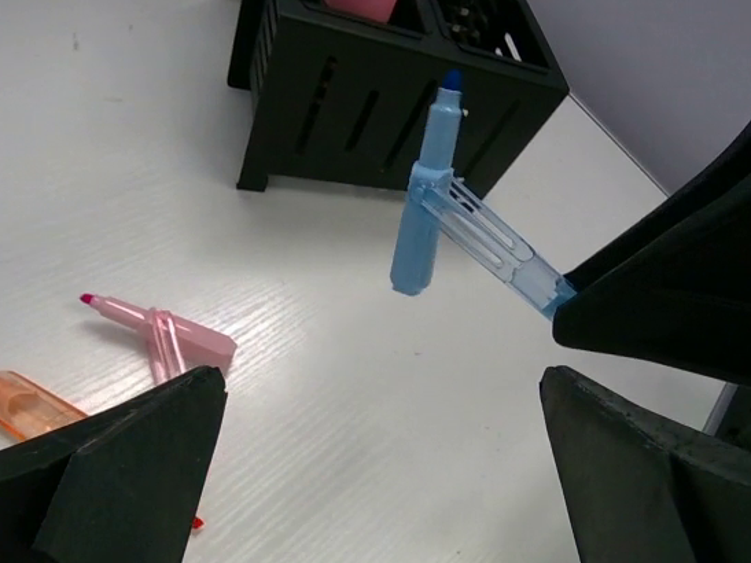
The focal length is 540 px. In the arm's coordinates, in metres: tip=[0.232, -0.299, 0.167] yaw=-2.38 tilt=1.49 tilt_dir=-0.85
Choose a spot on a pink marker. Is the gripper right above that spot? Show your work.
Pink marker: pixel (158, 331)
Going straight down, the gripper lands at: (266, 510)
Error right in the picture ≈ -0.070 m
Error up in the picture ≈ 0.076 m
Picture right, in the arm's axes = (cos(yaw), sin(yaw)) = (cos(-2.38), sin(-2.38)) = (-0.724, -0.690)
Picture up, in the arm's axes = (-sin(yaw), cos(yaw)) = (0.690, -0.724)
Move = error right × picture right + error up × picture up = -0.070 × (-0.724, -0.690) + 0.076 × (0.690, -0.724) = (0.103, -0.007) m
Target = tip + move = (0.232, -0.299) + (0.103, -0.007) = (0.335, -0.306) m
Length of the move = √(0.103² + (-0.007)²) = 0.103 m
Lined up (within 0.02 m)? 0.103 ≥ 0.02, so no
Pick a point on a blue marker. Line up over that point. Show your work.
Blue marker: pixel (433, 187)
Going straight down, the gripper lands at: (266, 510)
Error right in the picture ≈ 0.012 m
Error up in the picture ≈ 0.070 m
Picture right, in the arm's axes = (cos(yaw), sin(yaw)) = (cos(-2.38), sin(-2.38)) = (-0.724, -0.690)
Picture up, in the arm's axes = (-sin(yaw), cos(yaw)) = (0.690, -0.724)
Move = error right × picture right + error up × picture up = 0.012 × (-0.724, -0.690) + 0.070 × (0.690, -0.724) = (0.040, -0.059) m
Target = tip + move = (0.232, -0.299) + (0.040, -0.059) = (0.272, -0.358) m
Length of the move = √(0.040² + (-0.059)²) = 0.071 m
Lined up before the move (within 0.02 m)? 0.071 ≥ 0.02, so no
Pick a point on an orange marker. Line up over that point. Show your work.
Orange marker: pixel (21, 403)
Going straight down, the gripper lands at: (266, 510)
Error right in the picture ≈ -0.118 m
Error up in the picture ≈ 0.033 m
Picture right, in the arm's axes = (cos(yaw), sin(yaw)) = (cos(-2.38), sin(-2.38)) = (-0.724, -0.690)
Picture up, in the arm's axes = (-sin(yaw), cos(yaw)) = (0.690, -0.724)
Move = error right × picture right + error up × picture up = -0.118 × (-0.724, -0.690) + 0.033 × (0.690, -0.724) = (0.108, 0.058) m
Target = tip + move = (0.232, -0.299) + (0.108, 0.058) = (0.340, -0.241) m
Length of the move = √(0.108² + 0.058²) = 0.123 m
Lined up before the move (within 0.02 m)? 0.123 ≥ 0.02, so no
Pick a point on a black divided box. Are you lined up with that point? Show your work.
Black divided box: pixel (371, 105)
Going straight down, the gripper lands at: (266, 510)
Error right in the picture ≈ 0.014 m
Error up in the picture ≈ 0.213 m
Picture right, in the arm's axes = (cos(yaw), sin(yaw)) = (cos(-2.38), sin(-2.38)) = (-0.724, -0.690)
Picture up, in the arm's axes = (-sin(yaw), cos(yaw)) = (0.690, -0.724)
Move = error right × picture right + error up × picture up = 0.014 × (-0.724, -0.690) + 0.213 × (0.690, -0.724) = (0.137, -0.164) m
Target = tip + move = (0.232, -0.299) + (0.137, -0.164) = (0.369, -0.463) m
Length of the move = √(0.137² + (-0.164)²) = 0.214 m
Lined up (within 0.02 m)? 0.214 ≥ 0.02, so no
